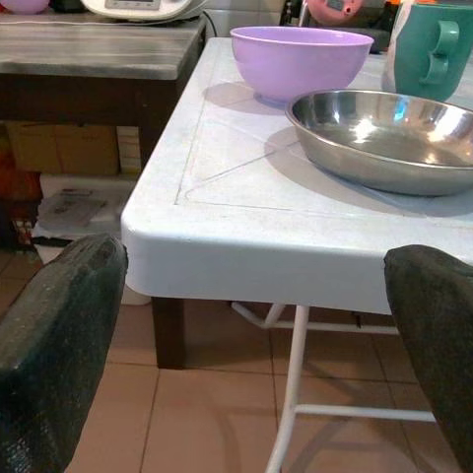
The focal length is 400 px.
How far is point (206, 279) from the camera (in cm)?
20.5
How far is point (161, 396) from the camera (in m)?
0.921
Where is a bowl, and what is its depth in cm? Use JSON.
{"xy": [287, 63], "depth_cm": 36.7}
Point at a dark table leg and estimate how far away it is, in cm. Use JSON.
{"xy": [167, 309], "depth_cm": 86.8}
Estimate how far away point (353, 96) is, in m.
0.331
